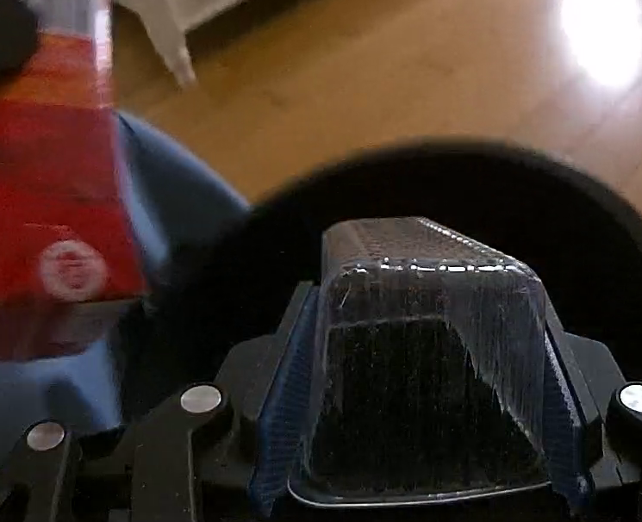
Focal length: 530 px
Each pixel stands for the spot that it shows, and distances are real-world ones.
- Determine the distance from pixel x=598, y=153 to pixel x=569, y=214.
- Looks like 70.4 centimeters.
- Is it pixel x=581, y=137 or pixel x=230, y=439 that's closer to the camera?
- Pixel x=230, y=439 is in front.
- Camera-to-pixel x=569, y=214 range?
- About 25.6 centimeters.
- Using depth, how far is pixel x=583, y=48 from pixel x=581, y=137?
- Just about 33.2 centimeters.
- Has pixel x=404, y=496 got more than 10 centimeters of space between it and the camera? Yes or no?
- No.
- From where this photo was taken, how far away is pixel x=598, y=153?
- Close to 83.9 centimeters.
